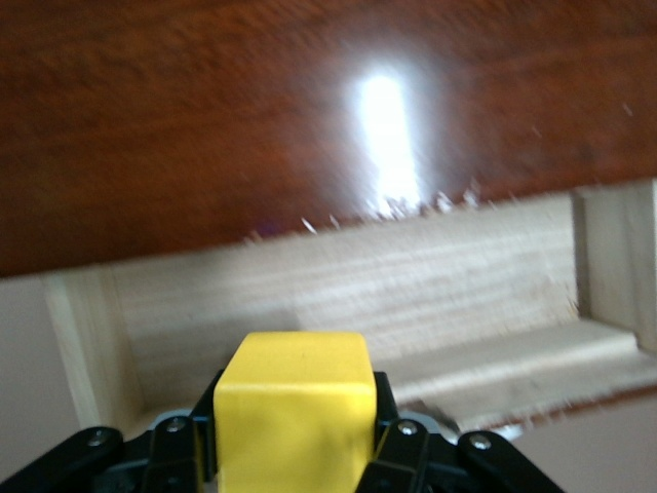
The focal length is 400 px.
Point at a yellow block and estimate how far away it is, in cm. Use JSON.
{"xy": [295, 392], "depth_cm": 12.1}
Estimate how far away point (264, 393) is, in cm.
12.1
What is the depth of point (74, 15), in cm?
14.0
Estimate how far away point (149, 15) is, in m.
0.14
